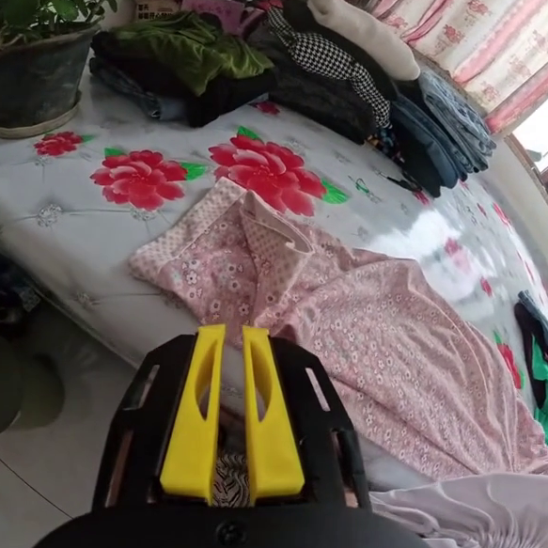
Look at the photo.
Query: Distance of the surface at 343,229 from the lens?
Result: I'd estimate 0.424 m.
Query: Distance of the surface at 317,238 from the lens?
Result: I'd estimate 0.365 m.
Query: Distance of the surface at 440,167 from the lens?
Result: I'd estimate 0.659 m.
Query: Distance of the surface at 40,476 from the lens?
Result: I'd estimate 0.508 m.
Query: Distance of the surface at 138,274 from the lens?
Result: I'd estimate 0.240 m.
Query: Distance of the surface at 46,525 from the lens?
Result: I'd estimate 0.407 m.
